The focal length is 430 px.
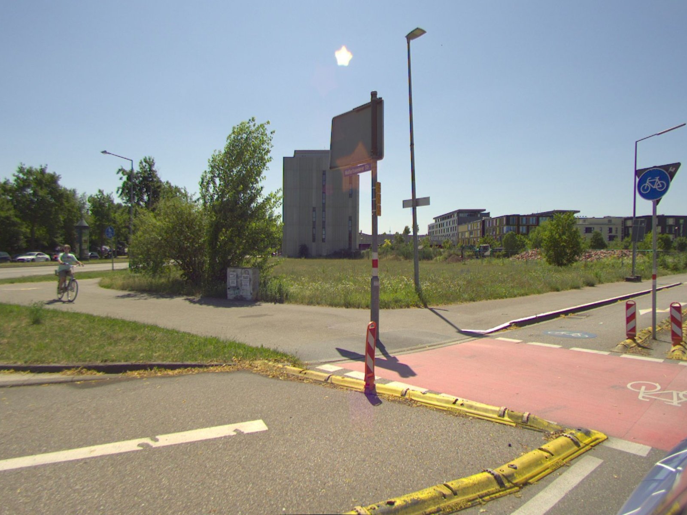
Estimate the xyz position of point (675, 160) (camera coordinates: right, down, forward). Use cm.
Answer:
(615, -173, 813)

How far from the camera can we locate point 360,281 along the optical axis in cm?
1696

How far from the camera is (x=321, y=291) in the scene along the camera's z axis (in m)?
12.9

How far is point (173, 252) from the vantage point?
15071mm

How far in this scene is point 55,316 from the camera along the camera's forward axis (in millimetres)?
9678

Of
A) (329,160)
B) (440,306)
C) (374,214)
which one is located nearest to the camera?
(374,214)

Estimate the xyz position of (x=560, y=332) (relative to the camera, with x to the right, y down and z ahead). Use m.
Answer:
(4.41, 1.47, 8.86)

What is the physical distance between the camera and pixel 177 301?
1308 cm

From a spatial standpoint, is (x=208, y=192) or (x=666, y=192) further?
(x=208, y=192)

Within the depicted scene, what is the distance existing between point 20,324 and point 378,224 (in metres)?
7.68

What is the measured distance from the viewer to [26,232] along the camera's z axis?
2605 inches

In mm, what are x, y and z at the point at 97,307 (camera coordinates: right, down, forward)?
(-6990, 1359, 11869)

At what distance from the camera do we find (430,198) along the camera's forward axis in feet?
44.1

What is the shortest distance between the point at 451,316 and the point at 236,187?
25.8 ft

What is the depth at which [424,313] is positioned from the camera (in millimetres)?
10854

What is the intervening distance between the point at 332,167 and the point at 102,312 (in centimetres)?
633

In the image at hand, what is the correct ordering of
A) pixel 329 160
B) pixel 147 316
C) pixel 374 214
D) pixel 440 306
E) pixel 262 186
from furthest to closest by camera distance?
pixel 262 186 → pixel 440 306 → pixel 147 316 → pixel 329 160 → pixel 374 214

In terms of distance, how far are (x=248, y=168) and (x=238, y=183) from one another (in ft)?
2.49

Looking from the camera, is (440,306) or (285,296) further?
(285,296)

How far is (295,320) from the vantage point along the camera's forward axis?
970 centimetres

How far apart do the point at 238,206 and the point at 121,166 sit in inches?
1236

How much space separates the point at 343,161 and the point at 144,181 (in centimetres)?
3677

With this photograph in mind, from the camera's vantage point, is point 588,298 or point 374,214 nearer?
point 374,214
